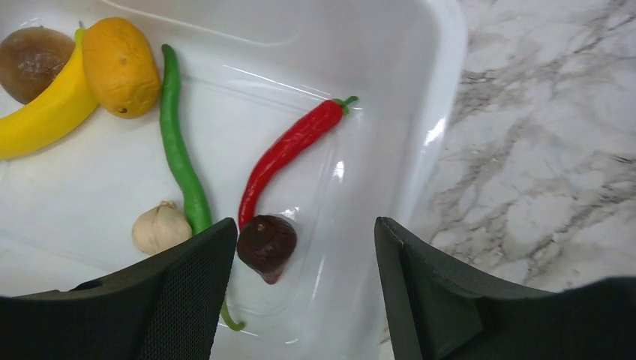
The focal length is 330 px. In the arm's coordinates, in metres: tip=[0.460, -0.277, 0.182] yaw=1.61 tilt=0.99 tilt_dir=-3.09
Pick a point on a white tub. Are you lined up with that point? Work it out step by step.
White tub: pixel (277, 55)
Where the gripper would land if it went straight down: (316, 222)
Offset right in the picture ≈ -0.033 m
Offset up in the picture ≈ 0.147 m
Picture right, in the arm's axes = (cos(yaw), sin(yaw)) = (cos(1.61), sin(1.61)) = (-0.039, 0.999)
Picture up, in the arm's axes = (-sin(yaw), cos(yaw)) = (-0.999, -0.039)
Move = offset right · picture right + offset up · picture up = -0.033 · (-0.039, 0.999) + 0.147 · (-0.999, -0.039) = (-0.146, -0.039) m
New position = tip + move = (0.460, -0.277) + (-0.146, -0.039) = (0.314, -0.316) m
Distance to move = √((-0.146)² + (-0.039)²) = 0.151 m
Lined up (within 0.02 m)? 0.151 ≥ 0.02, so no
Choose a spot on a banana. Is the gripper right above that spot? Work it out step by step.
Banana: pixel (52, 115)
Where the gripper would land if it went straight down: (316, 222)
Offset right in the picture ≈ -0.236 m
Offset up in the picture ≈ 0.097 m
Picture right, in the arm's axes = (cos(yaw), sin(yaw)) = (cos(1.61), sin(1.61)) = (-0.039, 0.999)
Picture up, in the arm's axes = (-sin(yaw), cos(yaw)) = (-0.999, -0.039)
Move = offset right · picture right + offset up · picture up = -0.236 · (-0.039, 0.999) + 0.097 · (-0.999, -0.039) = (-0.088, -0.240) m
New position = tip + move = (0.460, -0.277) + (-0.088, -0.240) = (0.372, -0.517) m
Distance to move = √((-0.088)² + (-0.240)²) = 0.256 m
Lined up (within 0.02 m)? 0.256 ≥ 0.02, so no
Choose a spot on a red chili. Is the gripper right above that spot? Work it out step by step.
Red chili: pixel (323, 118)
Where the gripper would land if it went straight down: (316, 222)
Offset right in the picture ≈ 0.008 m
Offset up in the picture ≈ 0.092 m
Picture right, in the arm's axes = (cos(yaw), sin(yaw)) = (cos(1.61), sin(1.61)) = (-0.039, 0.999)
Picture up, in the arm's axes = (-sin(yaw), cos(yaw)) = (-0.999, -0.039)
Move = offset right · picture right + offset up · picture up = 0.008 · (-0.039, 0.999) + 0.092 · (-0.999, -0.039) = (-0.092, 0.004) m
New position = tip + move = (0.460, -0.277) + (-0.092, 0.004) = (0.368, -0.273) m
Distance to move = √((-0.092)² + 0.004²) = 0.092 m
Lined up (within 0.02 m)? 0.092 ≥ 0.02, so no
